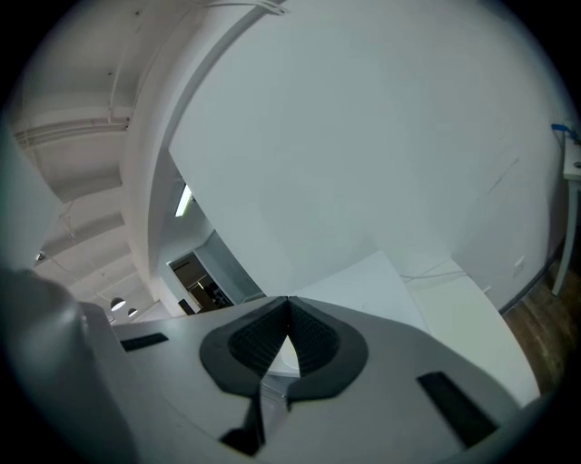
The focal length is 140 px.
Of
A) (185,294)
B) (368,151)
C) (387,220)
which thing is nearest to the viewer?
(368,151)

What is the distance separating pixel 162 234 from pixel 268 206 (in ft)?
13.318

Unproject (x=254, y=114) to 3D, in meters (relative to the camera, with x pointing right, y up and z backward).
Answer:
(-0.134, 0.446, -0.422)

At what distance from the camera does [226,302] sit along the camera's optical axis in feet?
14.349

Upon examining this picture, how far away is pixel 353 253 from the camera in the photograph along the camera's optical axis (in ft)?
1.544

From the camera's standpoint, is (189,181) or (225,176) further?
(189,181)

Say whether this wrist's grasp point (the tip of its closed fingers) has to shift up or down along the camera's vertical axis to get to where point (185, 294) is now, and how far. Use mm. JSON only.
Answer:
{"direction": "down", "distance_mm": 1727}

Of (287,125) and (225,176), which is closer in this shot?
(287,125)

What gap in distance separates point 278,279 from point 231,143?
0.664 metres

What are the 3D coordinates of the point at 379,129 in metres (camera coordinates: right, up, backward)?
(0.267, 0.304, -0.307)

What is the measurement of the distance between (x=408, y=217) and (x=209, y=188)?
865mm

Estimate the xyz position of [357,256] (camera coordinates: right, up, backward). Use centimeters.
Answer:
(24.6, -9.1, -46.8)

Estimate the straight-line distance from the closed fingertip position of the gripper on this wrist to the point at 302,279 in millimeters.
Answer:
529

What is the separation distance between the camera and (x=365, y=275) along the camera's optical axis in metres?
0.295

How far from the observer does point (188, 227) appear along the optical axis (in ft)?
11.934

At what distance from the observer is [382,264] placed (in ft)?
0.930

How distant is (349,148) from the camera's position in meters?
0.363

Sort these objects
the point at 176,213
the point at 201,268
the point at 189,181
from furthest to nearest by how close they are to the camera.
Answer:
the point at 201,268
the point at 176,213
the point at 189,181

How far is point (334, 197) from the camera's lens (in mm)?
433

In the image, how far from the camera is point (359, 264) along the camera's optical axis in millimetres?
359

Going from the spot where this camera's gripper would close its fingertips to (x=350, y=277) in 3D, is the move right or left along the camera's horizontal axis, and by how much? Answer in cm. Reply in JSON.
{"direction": "right", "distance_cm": 16.6}

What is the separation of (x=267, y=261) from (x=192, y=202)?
369.0 cm

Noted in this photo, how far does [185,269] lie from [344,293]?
473.8 centimetres

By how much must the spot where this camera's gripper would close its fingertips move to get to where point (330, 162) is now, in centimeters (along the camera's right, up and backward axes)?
(13.7, 27.1, -29.3)

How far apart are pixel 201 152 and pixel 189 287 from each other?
4.303m

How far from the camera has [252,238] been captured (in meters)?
0.630
